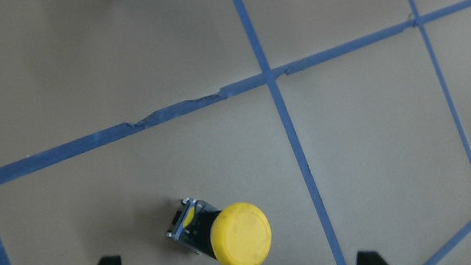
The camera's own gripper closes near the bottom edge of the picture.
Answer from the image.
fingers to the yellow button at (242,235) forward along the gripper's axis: 4.2 cm
